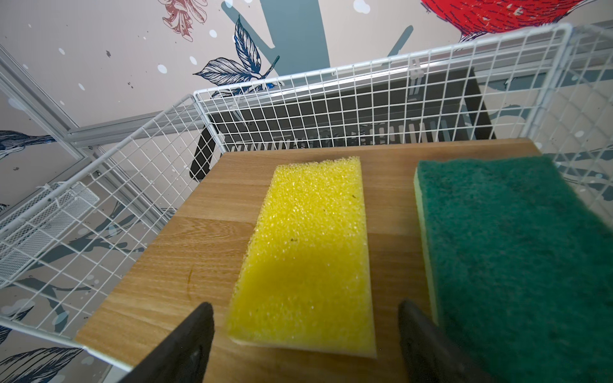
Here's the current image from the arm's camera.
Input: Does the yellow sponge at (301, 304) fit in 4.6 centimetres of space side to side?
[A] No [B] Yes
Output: [A] No
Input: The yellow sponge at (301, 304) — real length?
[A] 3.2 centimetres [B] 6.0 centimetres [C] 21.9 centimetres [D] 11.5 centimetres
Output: [D] 11.5 centimetres
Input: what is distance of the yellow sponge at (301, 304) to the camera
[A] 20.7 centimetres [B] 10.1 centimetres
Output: [B] 10.1 centimetres
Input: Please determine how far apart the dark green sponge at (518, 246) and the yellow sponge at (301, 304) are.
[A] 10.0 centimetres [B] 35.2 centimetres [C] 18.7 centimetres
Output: [A] 10.0 centimetres
